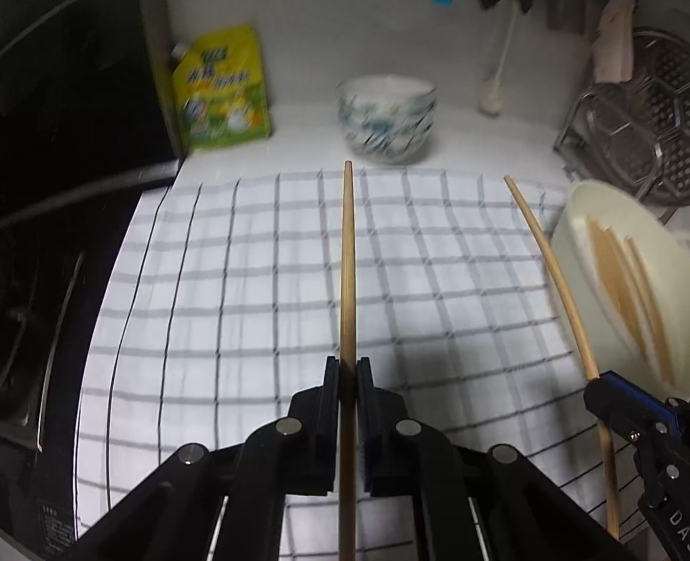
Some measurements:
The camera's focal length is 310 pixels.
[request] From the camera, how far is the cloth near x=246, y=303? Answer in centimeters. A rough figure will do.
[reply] Around 26 centimeters.
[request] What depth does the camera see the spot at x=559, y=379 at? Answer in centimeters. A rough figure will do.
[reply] Somewhere near 23 centimeters.
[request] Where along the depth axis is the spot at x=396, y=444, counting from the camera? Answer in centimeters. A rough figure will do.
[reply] About 7 centimeters from the camera.
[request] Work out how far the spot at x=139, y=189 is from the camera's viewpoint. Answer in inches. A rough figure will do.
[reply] Around 14 inches.
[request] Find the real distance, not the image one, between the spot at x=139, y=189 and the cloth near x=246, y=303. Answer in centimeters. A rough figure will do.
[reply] Best guess: 27 centimeters.
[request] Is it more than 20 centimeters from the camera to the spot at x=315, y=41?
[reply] yes
